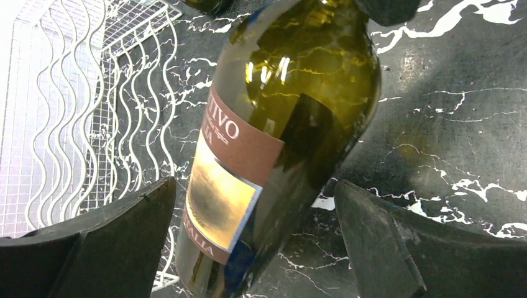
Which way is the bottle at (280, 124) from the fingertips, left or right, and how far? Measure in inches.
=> 0.4 inches to the right
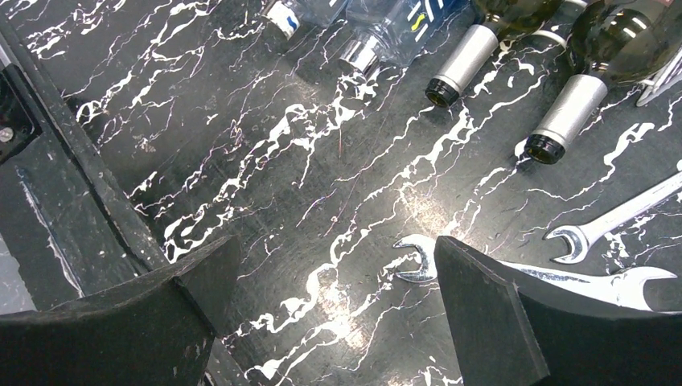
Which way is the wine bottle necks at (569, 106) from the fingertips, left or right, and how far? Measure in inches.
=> 7.0 inches to the right
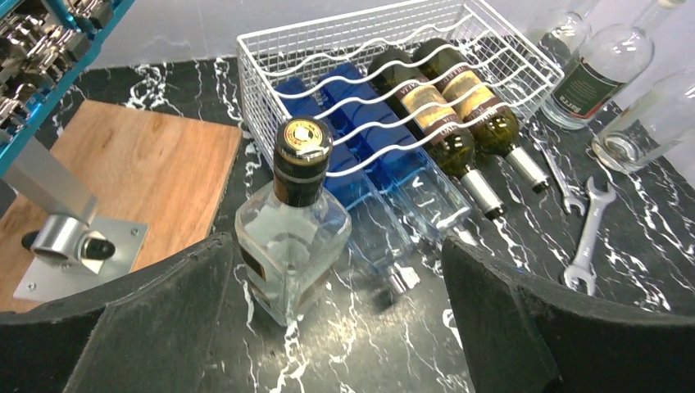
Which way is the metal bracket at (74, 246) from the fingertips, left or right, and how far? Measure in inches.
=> 9.9 inches to the left
